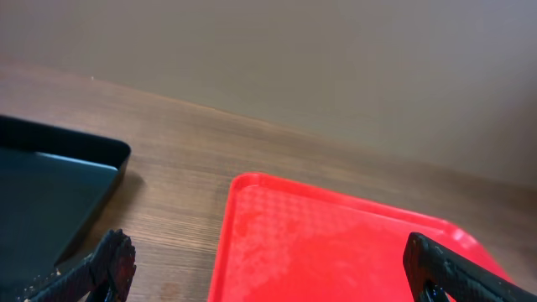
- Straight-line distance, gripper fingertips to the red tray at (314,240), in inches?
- Something like 10.7 inches.
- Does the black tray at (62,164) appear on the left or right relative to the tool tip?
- Left, that's it.
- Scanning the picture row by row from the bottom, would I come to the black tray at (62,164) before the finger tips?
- No.
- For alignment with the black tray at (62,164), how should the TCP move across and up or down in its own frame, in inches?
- Shift 9.8 inches to the left and 3.3 inches down.
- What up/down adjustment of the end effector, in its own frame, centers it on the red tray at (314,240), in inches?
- The up/down move of the end effector in its own frame that lines it up with the red tray at (314,240) is 7.2 inches down.
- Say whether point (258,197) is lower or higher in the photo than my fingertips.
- In the photo, point (258,197) appears higher than the fingertips.
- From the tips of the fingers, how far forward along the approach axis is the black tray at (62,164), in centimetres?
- Still 21.4 centimetres.
